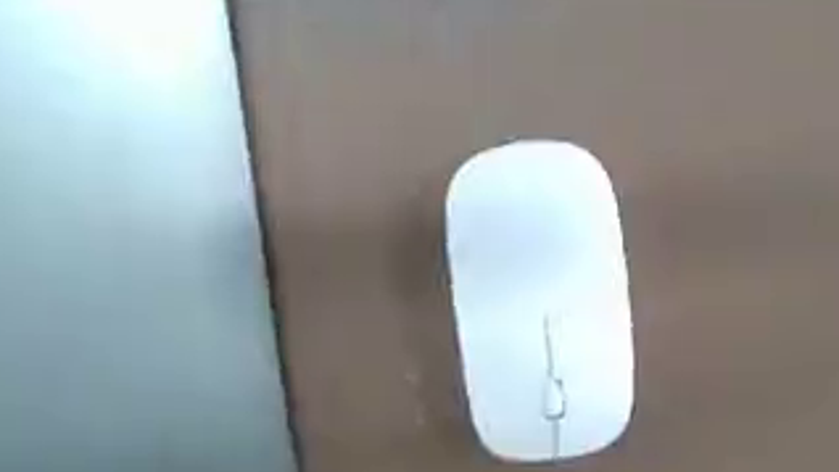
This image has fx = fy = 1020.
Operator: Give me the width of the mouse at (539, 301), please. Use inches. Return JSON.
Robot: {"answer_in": 2.4}
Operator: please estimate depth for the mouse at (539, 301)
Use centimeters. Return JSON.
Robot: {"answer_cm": 34.8}
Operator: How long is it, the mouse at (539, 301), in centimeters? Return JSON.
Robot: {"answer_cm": 11.3}
